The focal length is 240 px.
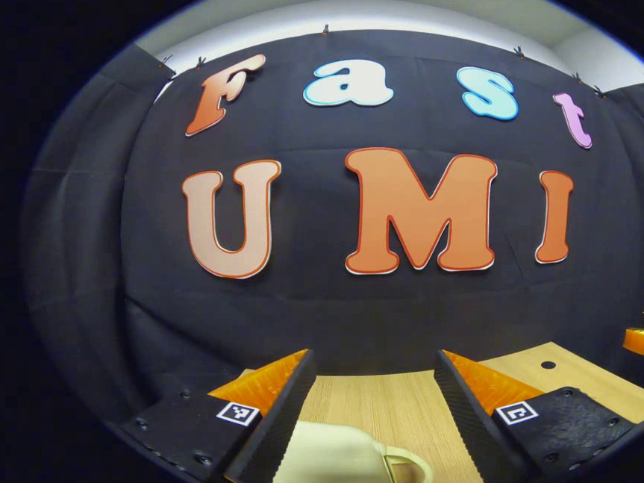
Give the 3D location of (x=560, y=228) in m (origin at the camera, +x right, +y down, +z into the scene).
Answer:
(0.479, -0.042, 0.306)

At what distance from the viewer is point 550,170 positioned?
0.298 m

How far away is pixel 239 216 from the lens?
41.0 cm

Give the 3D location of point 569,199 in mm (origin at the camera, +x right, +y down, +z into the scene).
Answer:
(500, -114, 285)

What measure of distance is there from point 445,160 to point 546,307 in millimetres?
447

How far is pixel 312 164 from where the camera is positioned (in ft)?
1.245

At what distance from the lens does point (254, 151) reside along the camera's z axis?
0.390m

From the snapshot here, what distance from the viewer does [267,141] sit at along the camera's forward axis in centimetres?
38.6

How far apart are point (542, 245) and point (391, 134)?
395 millimetres

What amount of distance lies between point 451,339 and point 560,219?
1.244 ft

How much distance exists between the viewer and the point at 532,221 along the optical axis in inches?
13.10

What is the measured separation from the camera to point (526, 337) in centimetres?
37.4

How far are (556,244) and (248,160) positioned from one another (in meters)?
0.639

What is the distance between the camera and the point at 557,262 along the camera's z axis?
12.53 inches

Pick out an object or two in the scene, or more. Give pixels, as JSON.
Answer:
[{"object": "suitcase", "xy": [338, 467]}, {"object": "table", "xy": [383, 404]}]
